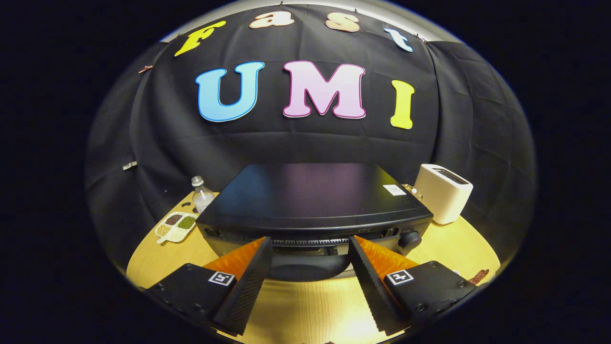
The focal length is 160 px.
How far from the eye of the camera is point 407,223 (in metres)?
0.163

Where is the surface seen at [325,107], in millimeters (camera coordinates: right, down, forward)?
(63, -330, 572)

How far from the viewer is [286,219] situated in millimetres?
170

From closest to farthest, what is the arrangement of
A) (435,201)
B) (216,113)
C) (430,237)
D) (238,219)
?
(238,219) → (430,237) → (435,201) → (216,113)

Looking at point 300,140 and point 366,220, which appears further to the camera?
point 300,140

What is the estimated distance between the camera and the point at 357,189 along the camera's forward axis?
235 millimetres

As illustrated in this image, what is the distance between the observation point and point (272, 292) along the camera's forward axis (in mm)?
206

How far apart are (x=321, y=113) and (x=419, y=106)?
0.580 metres

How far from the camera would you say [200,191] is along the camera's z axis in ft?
0.905

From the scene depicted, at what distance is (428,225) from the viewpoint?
0.564 feet

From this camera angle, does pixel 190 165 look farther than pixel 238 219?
Yes

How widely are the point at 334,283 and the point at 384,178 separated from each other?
0.825 feet

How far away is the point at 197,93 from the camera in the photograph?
0.440 m

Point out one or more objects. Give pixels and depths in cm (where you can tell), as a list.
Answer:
- white pop-up toaster (443,192): 33.6 cm
- round knob (409,238): 17.0 cm
- clear bottle (201,193)
- black toaster oven (310,196): 21.7 cm

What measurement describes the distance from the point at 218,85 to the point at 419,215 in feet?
2.572

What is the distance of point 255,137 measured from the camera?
583 mm

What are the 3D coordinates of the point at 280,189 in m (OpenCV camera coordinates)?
(-0.044, 0.020, 0.231)
